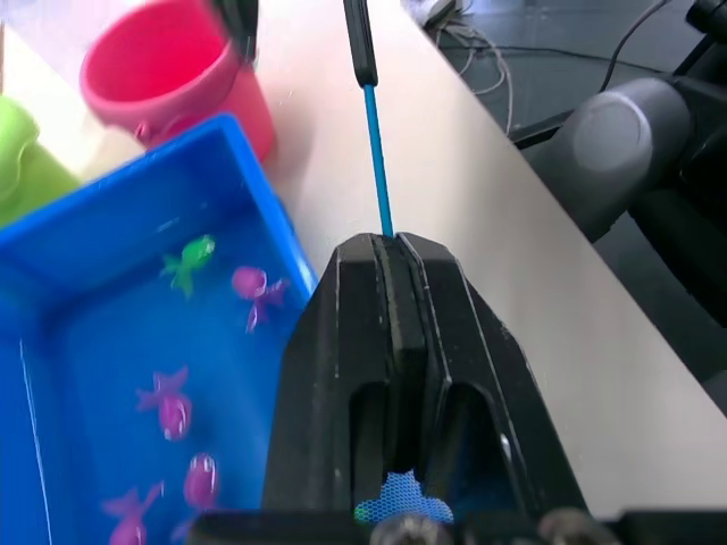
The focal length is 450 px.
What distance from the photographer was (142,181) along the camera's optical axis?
261mm

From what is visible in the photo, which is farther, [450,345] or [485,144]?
[485,144]

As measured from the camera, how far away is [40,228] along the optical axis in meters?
0.26

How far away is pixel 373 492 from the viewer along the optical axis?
6.2 cm

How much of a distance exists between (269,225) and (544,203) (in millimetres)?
183

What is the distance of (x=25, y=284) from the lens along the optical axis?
27.4cm

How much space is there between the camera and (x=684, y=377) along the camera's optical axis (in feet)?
0.73

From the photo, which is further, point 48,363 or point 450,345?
point 48,363

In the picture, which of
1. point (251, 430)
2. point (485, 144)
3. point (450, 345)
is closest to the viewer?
point (450, 345)

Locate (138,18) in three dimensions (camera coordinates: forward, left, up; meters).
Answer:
(0.315, 0.162, 0.184)

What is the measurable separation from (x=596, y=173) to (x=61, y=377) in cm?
43.4

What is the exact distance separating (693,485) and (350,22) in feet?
0.78

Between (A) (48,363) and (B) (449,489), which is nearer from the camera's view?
(B) (449,489)

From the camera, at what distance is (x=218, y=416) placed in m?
0.24

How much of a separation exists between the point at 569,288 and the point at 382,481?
232 mm

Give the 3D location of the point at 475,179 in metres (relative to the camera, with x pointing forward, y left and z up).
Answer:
(0.312, -0.079, 0.066)

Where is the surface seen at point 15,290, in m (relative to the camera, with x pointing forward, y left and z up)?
(0.271, 0.215, -0.010)

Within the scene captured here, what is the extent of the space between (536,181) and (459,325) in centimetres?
27.1

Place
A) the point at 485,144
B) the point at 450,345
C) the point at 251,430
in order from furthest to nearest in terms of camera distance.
the point at 485,144 > the point at 251,430 > the point at 450,345

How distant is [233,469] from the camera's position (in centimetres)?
22.5

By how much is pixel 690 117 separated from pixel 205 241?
0.39m

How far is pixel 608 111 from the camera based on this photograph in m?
0.37

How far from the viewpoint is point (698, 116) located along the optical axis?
35.4 cm
